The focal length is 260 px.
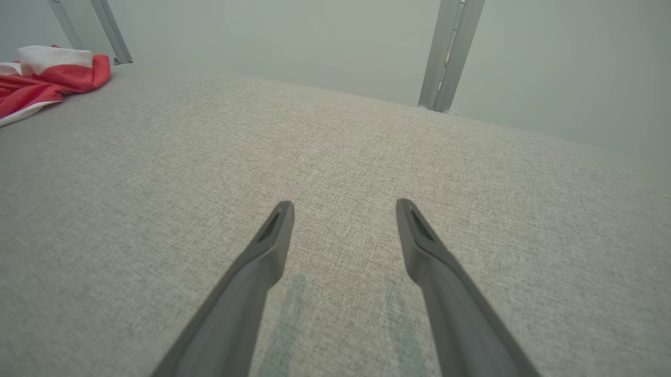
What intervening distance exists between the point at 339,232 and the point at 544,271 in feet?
0.38

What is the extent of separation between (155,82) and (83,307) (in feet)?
1.06

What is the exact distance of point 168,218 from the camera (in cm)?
16.5

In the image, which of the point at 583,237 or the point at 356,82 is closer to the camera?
the point at 583,237

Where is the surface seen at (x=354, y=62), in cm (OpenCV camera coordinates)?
(4.5, -29.3, 59.8)

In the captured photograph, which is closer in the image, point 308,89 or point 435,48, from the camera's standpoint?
point 308,89

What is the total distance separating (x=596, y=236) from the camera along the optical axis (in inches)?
6.30

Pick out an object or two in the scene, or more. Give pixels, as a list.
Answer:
- garment (47, 78)

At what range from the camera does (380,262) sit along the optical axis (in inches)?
5.60

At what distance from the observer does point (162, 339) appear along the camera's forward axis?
0.379ft

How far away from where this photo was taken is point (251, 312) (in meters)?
0.07

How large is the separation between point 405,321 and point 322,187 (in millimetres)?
100

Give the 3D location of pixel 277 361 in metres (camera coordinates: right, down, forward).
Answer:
(-0.025, 0.075, 0.109)

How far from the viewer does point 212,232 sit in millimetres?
156

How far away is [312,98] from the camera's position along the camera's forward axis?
31.6 cm

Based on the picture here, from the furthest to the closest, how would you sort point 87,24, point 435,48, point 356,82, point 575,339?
1. point 87,24
2. point 356,82
3. point 435,48
4. point 575,339

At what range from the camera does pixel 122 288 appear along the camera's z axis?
0.13 m

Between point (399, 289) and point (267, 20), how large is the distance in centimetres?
68.9
